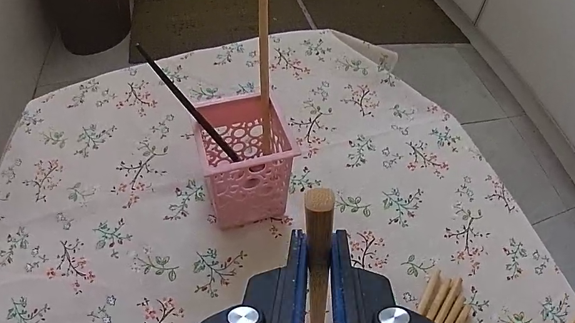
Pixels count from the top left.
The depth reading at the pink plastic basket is 0.320 meters.
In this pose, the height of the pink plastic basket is 0.100 meters.
